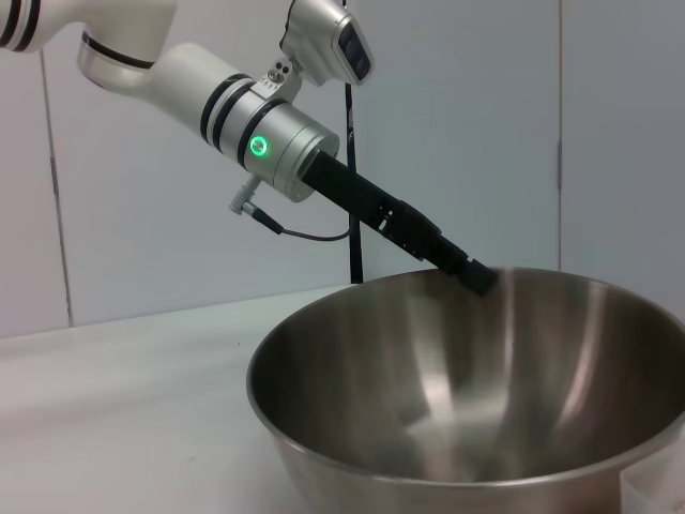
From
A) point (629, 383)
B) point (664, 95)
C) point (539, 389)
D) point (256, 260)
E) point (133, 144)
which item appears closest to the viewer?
point (629, 383)

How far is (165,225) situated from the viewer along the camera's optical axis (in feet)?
2.850

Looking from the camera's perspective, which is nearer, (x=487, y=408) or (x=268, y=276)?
(x=487, y=408)

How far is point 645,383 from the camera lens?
36.4cm

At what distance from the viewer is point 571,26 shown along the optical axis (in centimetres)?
63.4

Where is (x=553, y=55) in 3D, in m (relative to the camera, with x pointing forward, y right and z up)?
(0.656, 0.205, 0.204)

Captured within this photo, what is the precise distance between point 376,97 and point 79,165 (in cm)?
41.1

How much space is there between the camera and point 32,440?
501 millimetres

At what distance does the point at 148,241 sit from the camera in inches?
33.87

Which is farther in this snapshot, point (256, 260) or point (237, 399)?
point (256, 260)

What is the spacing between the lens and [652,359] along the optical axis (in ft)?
1.193

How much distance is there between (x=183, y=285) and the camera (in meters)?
0.893

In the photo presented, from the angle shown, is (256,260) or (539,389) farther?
(256,260)

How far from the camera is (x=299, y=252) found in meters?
0.976

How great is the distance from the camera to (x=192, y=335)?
2.537 ft

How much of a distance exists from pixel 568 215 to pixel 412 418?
1.056 ft

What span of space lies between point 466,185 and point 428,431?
41.8 centimetres

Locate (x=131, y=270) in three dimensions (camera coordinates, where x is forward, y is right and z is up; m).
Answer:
(0.854, -0.287, -0.015)

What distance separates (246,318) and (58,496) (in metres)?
0.434

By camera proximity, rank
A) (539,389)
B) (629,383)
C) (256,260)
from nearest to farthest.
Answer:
(629,383) < (539,389) < (256,260)

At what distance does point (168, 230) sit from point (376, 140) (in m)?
0.323

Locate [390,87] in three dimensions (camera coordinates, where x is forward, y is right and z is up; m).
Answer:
(0.905, 0.056, 0.239)

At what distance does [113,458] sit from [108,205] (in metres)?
0.439
